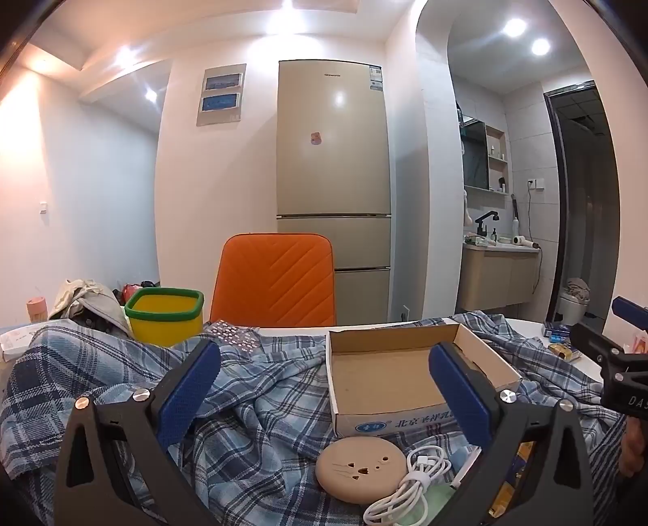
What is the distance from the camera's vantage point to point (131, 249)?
8.037ft

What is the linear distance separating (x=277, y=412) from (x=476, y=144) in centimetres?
215.0

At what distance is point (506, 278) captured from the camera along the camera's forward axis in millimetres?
1336

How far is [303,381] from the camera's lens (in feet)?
1.061

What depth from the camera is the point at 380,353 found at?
384 millimetres

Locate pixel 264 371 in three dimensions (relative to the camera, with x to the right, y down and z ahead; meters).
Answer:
(-0.084, 0.146, 0.330)

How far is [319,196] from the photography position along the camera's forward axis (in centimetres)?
105.6

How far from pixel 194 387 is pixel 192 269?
1.713 metres

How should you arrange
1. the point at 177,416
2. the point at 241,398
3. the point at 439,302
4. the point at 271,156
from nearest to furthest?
the point at 177,416, the point at 241,398, the point at 439,302, the point at 271,156

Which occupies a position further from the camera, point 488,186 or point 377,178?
point 488,186

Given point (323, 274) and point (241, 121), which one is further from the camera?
point (241, 121)

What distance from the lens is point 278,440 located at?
0.200m

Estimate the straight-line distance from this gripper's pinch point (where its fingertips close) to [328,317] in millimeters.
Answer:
528

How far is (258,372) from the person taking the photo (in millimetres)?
323

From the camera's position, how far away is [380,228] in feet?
3.670

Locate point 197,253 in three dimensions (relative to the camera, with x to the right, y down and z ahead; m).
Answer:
(-0.849, -0.110, 1.538)

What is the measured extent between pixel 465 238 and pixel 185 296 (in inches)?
59.34

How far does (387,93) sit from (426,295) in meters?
1.465

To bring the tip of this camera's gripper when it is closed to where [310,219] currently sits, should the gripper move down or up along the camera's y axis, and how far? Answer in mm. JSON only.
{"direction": "up", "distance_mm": 258}

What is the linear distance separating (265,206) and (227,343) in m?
1.294

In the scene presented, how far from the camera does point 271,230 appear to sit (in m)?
1.564

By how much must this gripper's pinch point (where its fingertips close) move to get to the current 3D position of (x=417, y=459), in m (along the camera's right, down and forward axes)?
(0.088, 0.141, 0.039)

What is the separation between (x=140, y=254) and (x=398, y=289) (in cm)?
308.2

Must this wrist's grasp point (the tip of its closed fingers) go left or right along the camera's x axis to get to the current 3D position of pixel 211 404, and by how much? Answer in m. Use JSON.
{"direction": "left", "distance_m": 0.111}

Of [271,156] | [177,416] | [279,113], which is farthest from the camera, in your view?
[271,156]

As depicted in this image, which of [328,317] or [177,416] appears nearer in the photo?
[177,416]

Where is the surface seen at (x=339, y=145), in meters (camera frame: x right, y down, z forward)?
(0.077, -0.563, 1.018)
